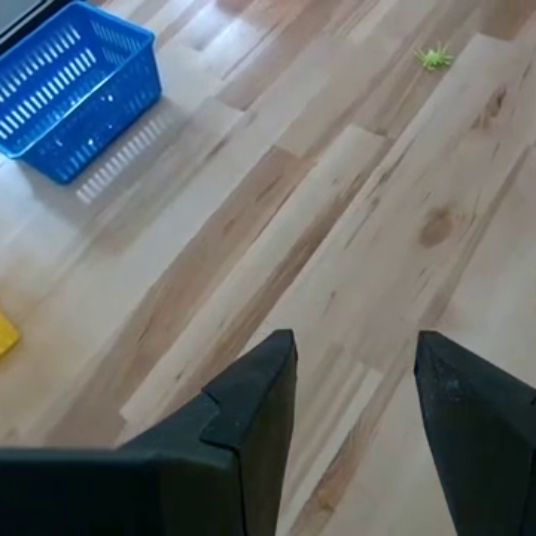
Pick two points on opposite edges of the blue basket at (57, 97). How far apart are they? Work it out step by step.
True size: about 12.1 cm
Opposite edges: (20, 42), (112, 139)
Size in pixels = sqrt((112 - 20)^2 + (139 - 42)^2) = 134 px
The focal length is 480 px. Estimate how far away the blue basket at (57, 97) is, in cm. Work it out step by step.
Distance from the camera = focal length * true size / size in pixels = 480 * 12.1 / 134 = 43.3 cm
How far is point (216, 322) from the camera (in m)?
0.331
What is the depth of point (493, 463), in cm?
7.0
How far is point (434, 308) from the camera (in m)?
0.315
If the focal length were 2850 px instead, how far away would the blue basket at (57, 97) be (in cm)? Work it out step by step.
Distance from the camera = focal length * true size / size in pixels = 2850 * 12.1 / 134 = 257.4 cm
